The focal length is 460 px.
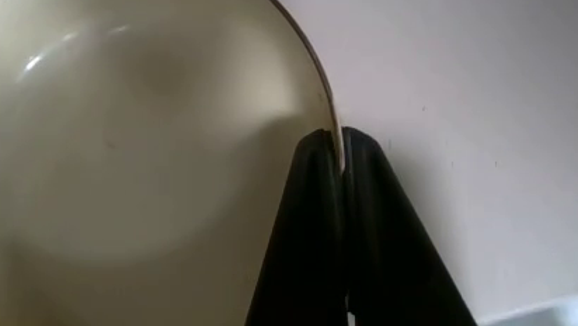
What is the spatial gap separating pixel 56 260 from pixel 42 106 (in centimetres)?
5.8

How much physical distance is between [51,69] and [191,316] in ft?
0.344

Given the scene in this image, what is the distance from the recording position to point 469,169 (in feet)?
0.495

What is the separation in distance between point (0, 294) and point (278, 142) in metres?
0.113

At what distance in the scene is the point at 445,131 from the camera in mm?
154

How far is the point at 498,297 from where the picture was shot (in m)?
0.143

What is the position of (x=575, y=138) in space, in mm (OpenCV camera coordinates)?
(93, -8, 145)

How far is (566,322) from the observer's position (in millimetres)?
138

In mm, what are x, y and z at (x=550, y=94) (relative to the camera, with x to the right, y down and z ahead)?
(87, -23, 148)

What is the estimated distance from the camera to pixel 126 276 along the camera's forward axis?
0.170 meters

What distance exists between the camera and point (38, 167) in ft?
0.577

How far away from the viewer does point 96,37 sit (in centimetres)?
17.0

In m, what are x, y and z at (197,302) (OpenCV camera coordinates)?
(-0.032, 0.049, 0.162)

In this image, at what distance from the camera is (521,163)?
147 millimetres

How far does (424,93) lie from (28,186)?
15.0 cm

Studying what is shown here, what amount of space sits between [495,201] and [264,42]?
9.3 cm

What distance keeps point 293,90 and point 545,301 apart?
0.103 m

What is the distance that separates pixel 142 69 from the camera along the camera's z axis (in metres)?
0.170
